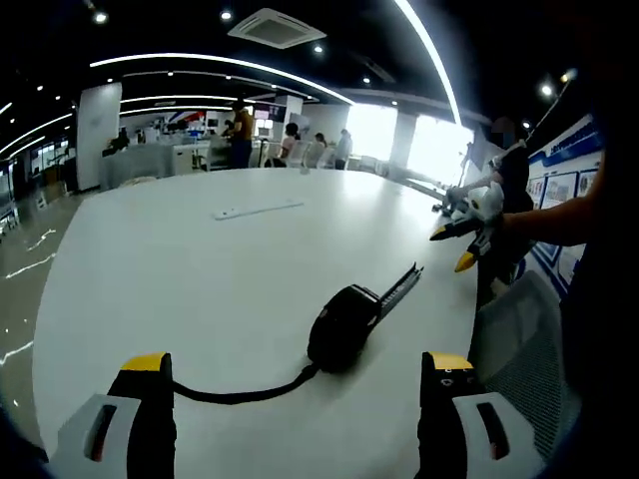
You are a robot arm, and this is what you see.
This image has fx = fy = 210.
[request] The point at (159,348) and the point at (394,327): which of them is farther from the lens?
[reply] The point at (394,327) sits farther back.
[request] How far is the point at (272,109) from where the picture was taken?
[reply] Roughly 3.197 m.
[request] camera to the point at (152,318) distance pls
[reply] The depth is 0.212 m.
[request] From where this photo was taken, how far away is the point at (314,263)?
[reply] 0.393 m.
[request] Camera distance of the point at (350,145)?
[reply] That's 4.184 m.
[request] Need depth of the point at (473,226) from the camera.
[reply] Roughly 0.359 m from the viewpoint.
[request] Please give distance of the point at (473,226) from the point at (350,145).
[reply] Around 4.499 m, point to point.
